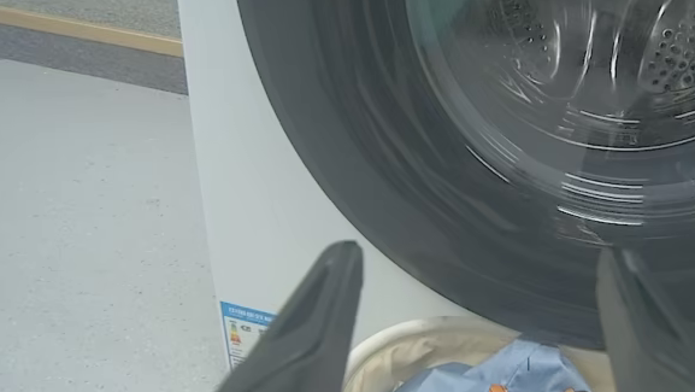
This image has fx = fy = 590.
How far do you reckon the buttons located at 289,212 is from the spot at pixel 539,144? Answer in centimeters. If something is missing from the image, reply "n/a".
n/a
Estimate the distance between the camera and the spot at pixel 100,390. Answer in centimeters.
70.3 cm
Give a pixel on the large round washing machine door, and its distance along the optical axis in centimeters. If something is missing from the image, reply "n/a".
306,79, 39.4 cm
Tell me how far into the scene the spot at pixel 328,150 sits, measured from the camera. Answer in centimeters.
41.4 cm
